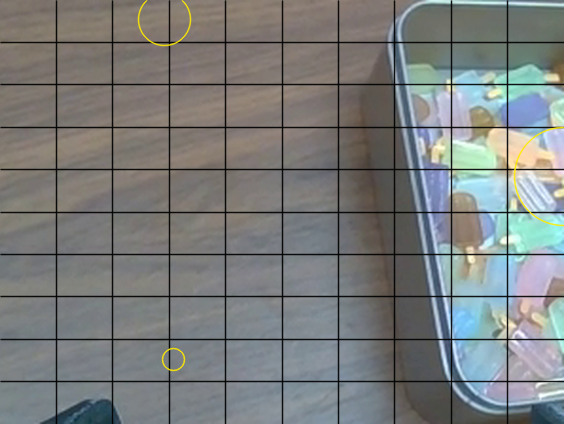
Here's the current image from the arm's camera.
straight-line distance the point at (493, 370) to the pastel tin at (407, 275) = 6 centimetres
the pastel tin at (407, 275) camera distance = 32 centimetres
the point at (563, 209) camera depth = 36 centimetres
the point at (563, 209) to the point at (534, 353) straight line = 8 centimetres
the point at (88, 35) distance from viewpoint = 37 centimetres
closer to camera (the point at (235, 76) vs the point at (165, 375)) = the point at (165, 375)
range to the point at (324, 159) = 36 centimetres
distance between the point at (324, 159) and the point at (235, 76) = 6 centimetres
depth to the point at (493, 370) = 32 centimetres
